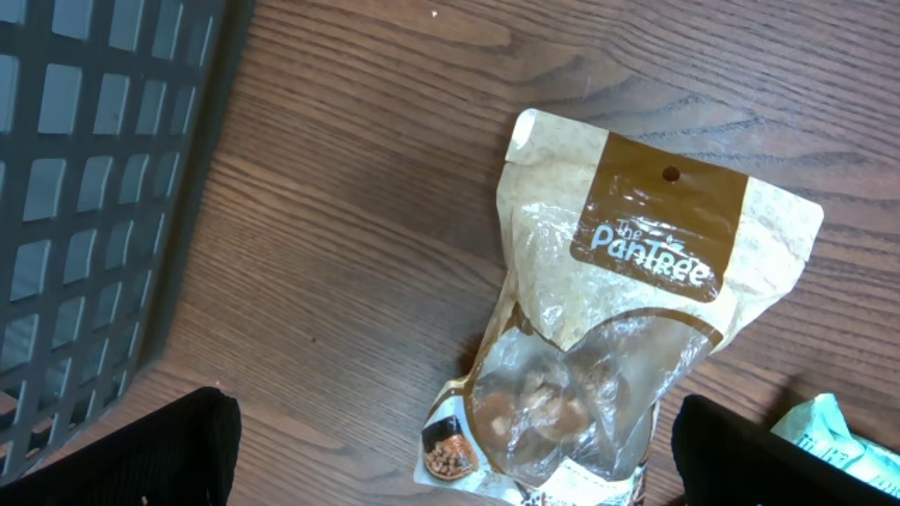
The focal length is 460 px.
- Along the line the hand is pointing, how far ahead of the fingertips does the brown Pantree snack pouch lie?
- 4.8 in
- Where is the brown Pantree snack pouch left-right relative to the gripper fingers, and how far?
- right: 3.8 in
